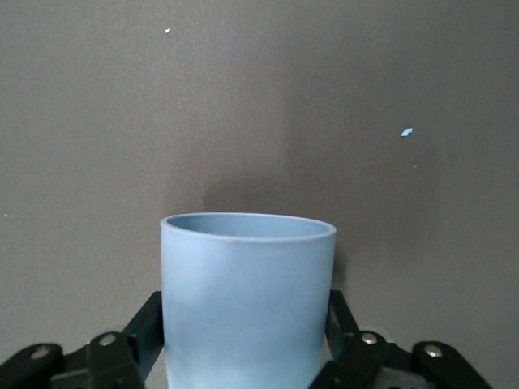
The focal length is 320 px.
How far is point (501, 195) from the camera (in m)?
0.186
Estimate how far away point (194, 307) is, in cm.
11.1
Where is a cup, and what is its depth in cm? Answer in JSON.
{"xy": [247, 275], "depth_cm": 10.6}
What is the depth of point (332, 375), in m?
0.085
